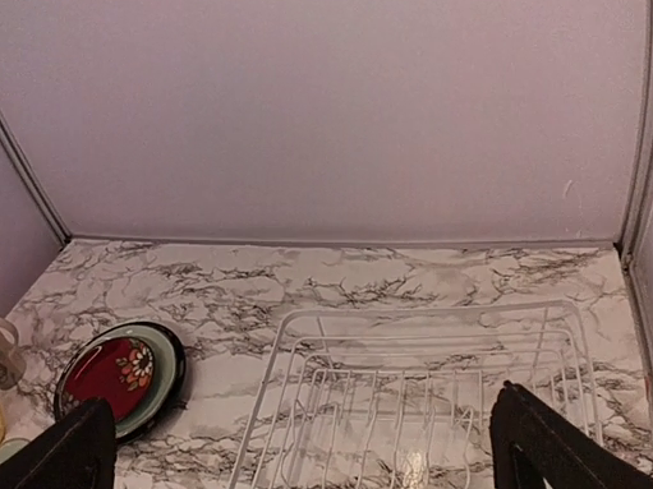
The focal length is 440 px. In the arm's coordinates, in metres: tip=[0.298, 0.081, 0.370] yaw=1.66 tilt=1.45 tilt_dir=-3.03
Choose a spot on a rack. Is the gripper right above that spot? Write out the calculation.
Rack: pixel (371, 415)
Going straight down, the gripper lands: below the image
Error right in the image ≈ -0.003 m
Error up in the image ≈ 0.196 m
Image right, in the arm's axes = (cos(yaw), sin(yaw)) = (cos(1.66), sin(1.66)) = (-0.089, 0.996)
Image up, in the arm's axes = (-sin(yaw), cos(yaw)) = (-0.996, -0.089)
Move = error right × image right + error up × image up = -0.003 × (-0.089, 0.996) + 0.196 × (-0.996, -0.089) = (-0.195, -0.020) m
New position = tip + move = (0.298, 0.081) + (-0.195, -0.020) = (0.103, 0.061) m
Distance to move = √((-0.195)² + (-0.020)²) = 0.196 m
Lined up (within 0.02 m)? 0.196 ≥ 0.02, so no
